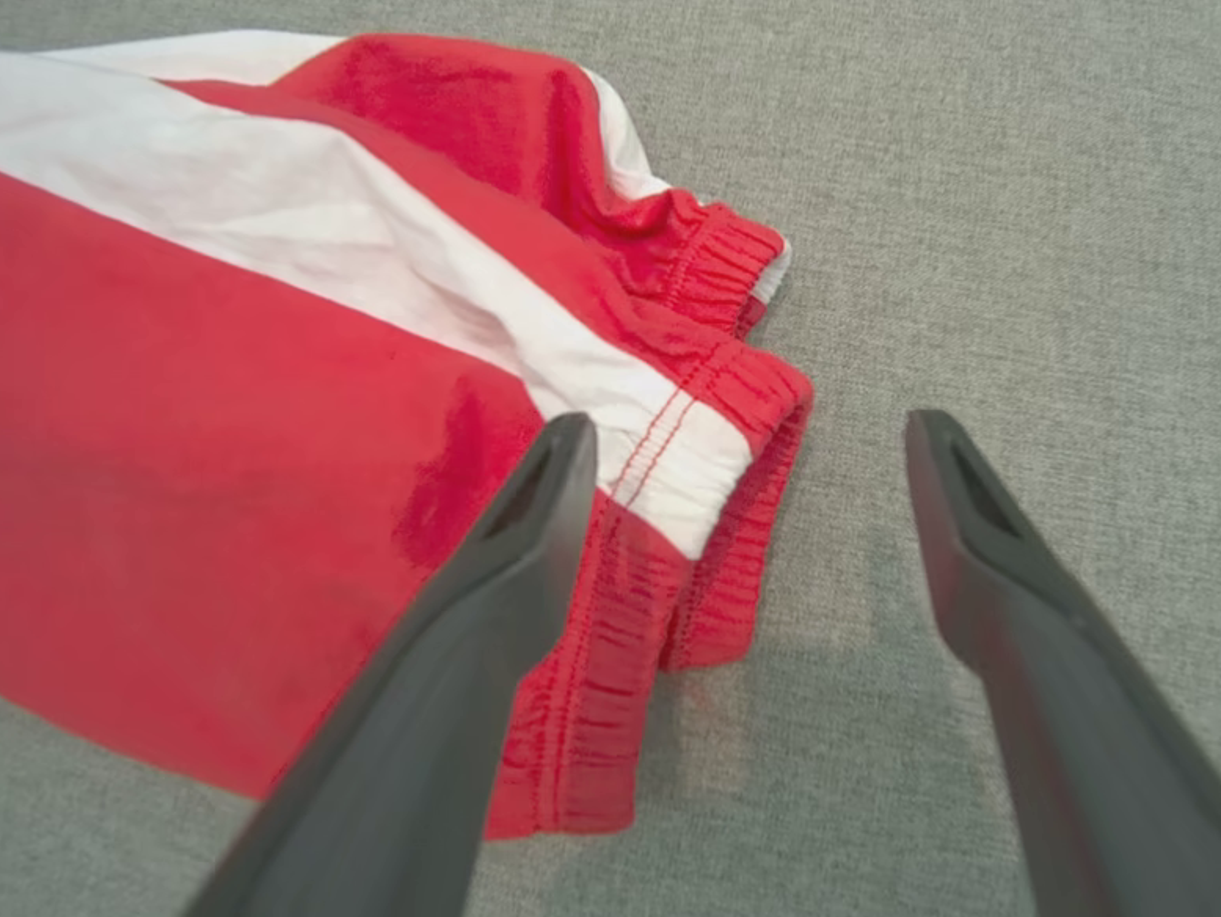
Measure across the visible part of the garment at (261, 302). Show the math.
Physical size ≈ 18.1 cm
Edge pixels: (251, 794), (268, 31)
Size in the image = sqrt((268 - 251)^2 + (794 - 31)^2) = 763 px
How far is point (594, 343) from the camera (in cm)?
13.6
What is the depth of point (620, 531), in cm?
13.0
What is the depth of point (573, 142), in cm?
17.4
